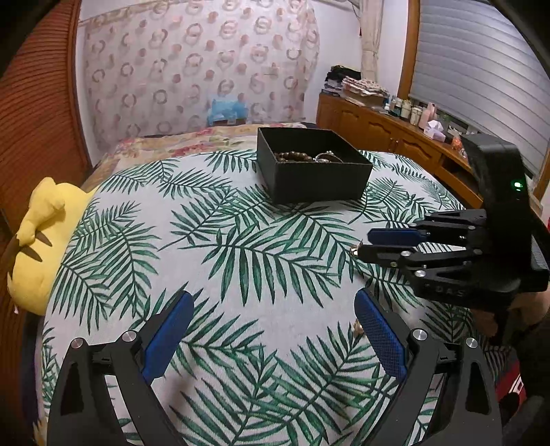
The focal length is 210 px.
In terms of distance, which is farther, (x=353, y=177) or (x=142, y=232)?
(x=353, y=177)

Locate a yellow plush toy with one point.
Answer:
(38, 240)

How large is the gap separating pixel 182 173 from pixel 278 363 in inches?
11.31

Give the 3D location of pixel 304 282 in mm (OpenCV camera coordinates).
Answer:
(26, 43, 180)

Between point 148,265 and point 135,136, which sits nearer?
point 148,265

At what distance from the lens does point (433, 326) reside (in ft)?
0.49

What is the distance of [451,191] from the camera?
3.192ft

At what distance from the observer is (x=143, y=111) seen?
1.47 meters

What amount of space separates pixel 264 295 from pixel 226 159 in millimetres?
244

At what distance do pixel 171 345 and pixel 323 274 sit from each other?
143 millimetres

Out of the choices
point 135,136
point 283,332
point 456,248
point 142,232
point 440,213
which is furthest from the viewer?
point 135,136

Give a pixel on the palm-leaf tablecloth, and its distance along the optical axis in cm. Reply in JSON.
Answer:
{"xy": [241, 261], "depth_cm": 19.1}

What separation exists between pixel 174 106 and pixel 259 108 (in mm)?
841

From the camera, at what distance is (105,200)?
0.784 ft

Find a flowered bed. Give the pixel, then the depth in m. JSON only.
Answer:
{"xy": [193, 144], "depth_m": 1.100}

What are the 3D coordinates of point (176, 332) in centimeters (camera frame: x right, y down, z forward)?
(-4.7, 4.7, 8.5)

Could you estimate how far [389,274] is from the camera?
19.1 centimetres

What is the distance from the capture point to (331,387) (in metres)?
0.12

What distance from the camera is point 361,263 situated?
7.84 inches

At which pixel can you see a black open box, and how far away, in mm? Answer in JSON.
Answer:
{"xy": [313, 172], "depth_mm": 228}

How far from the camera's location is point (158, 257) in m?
0.18
